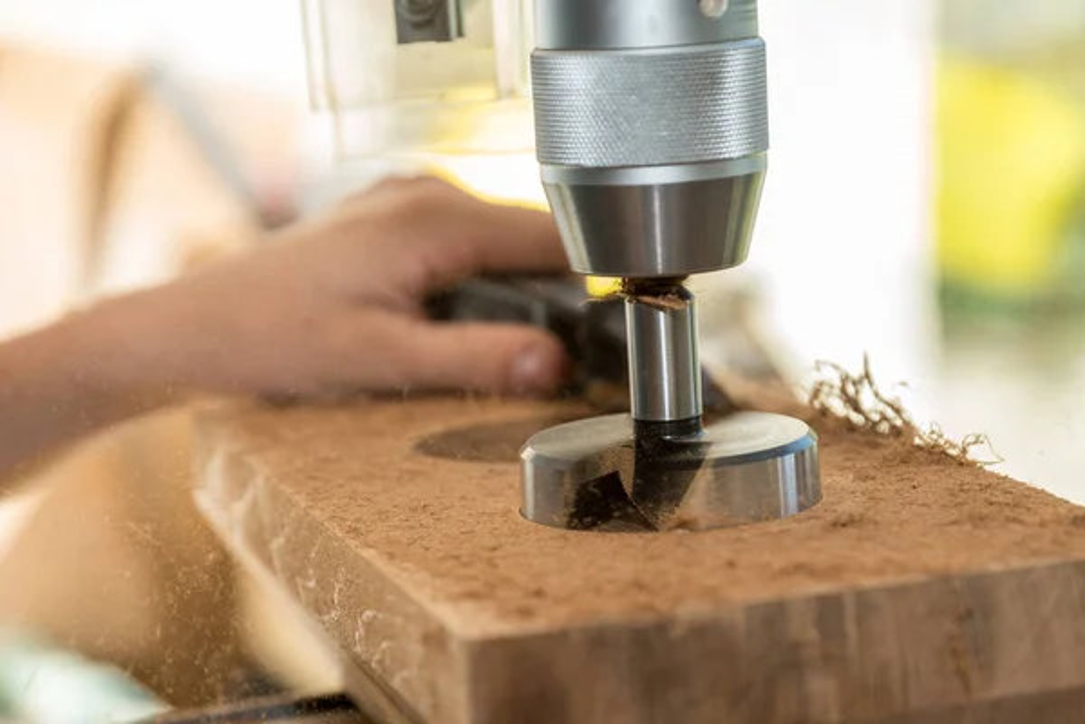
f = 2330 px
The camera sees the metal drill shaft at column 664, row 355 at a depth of 40.8 cm.
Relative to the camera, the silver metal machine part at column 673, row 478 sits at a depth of 39.3 cm.
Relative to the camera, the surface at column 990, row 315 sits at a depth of 56.2 cm.
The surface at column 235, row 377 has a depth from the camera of 50.0 cm.
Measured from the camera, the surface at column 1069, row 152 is 60.2 cm away.
